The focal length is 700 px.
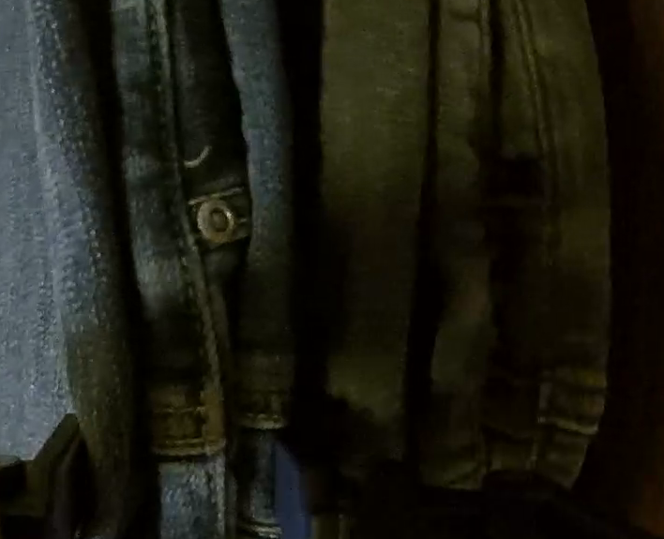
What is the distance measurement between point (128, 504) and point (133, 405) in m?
0.018

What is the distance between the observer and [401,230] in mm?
134

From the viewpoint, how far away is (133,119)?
0.375 feet

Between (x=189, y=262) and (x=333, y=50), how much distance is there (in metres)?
0.052

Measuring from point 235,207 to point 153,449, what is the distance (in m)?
0.044

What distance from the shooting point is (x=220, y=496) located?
0.118 meters

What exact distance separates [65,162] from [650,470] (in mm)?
169

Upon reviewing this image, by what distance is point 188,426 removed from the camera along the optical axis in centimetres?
11.7

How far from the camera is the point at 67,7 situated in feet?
0.357

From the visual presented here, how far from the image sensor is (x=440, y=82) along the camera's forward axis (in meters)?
0.133

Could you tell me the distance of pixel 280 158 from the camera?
0.393ft

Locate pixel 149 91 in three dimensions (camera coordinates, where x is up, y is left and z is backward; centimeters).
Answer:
(3.1, 3.0, -11.4)

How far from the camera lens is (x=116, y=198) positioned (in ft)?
0.377

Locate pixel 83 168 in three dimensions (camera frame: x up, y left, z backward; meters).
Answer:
(0.017, 0.041, -0.111)

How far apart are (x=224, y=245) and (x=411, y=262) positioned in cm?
3.8

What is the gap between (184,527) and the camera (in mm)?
118

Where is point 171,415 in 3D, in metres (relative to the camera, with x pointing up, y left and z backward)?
(-0.025, 0.027, -0.117)

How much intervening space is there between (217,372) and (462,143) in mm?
64
